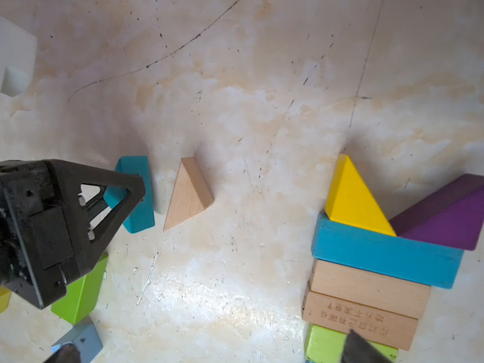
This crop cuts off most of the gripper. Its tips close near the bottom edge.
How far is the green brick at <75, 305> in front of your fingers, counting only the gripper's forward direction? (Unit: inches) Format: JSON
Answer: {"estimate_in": 4.8}
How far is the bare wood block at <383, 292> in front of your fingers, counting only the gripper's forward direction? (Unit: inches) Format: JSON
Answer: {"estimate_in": 3.4}
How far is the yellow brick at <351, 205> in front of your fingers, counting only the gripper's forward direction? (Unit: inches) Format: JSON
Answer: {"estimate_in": 3.8}
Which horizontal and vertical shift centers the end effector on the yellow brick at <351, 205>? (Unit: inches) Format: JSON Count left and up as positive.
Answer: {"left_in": -3.6, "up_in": 0.3}
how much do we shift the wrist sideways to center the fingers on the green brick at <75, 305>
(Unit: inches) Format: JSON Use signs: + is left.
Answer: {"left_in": 5.1}
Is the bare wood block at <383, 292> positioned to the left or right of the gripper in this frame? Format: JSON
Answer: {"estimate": "right"}
